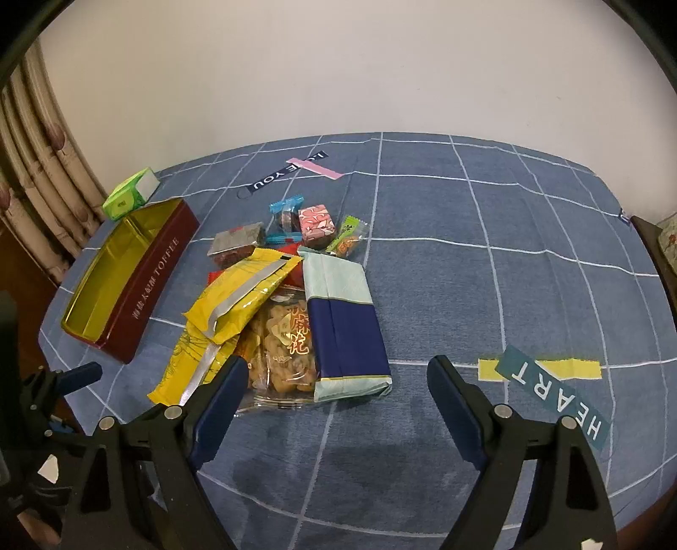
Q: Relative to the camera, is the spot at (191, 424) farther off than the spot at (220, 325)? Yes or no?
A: no
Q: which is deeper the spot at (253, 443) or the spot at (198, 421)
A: the spot at (253, 443)
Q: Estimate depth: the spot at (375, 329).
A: about 0.189 metres
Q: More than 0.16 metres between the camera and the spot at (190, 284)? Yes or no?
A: yes
